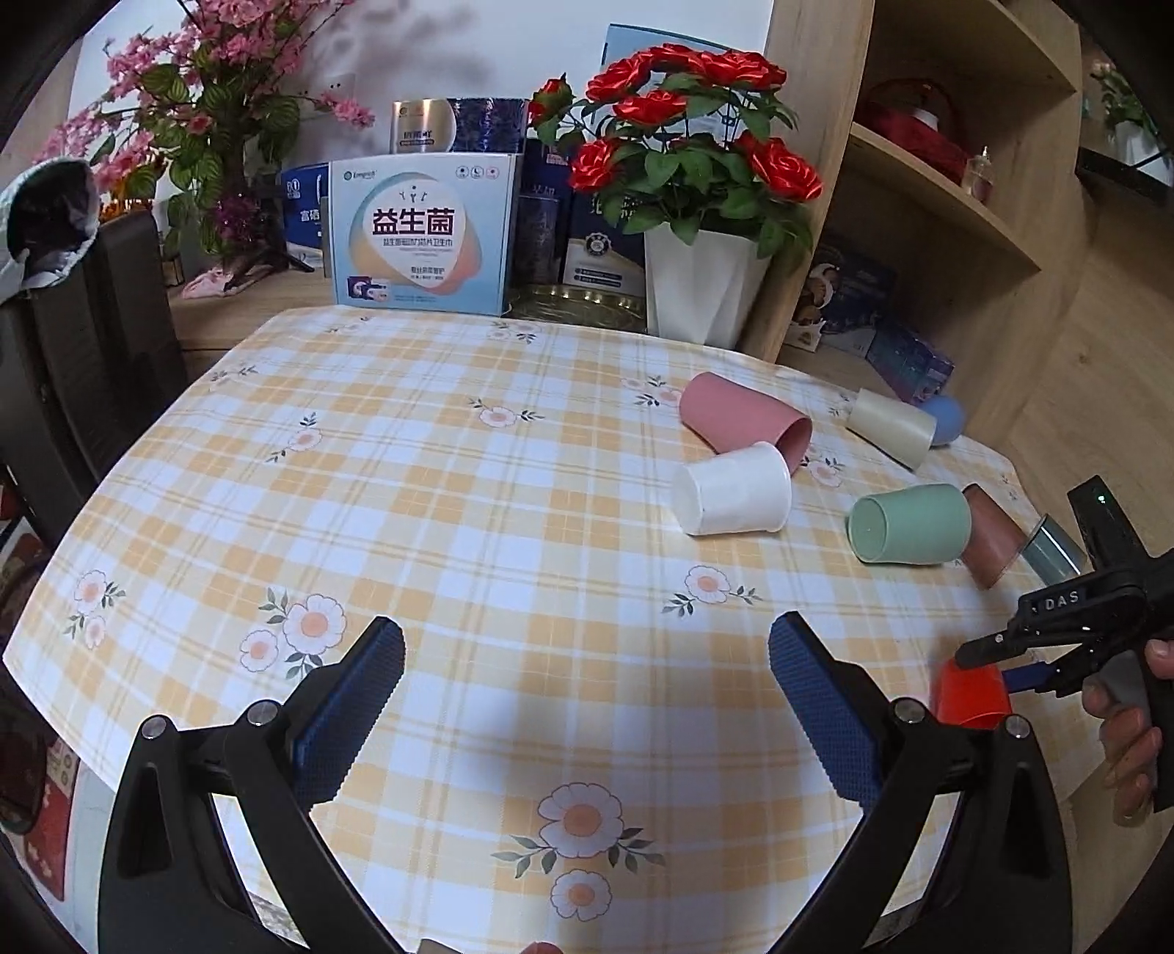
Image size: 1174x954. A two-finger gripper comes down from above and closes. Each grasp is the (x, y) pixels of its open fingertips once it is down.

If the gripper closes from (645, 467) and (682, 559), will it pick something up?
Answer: No

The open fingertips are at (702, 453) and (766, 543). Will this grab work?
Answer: Yes

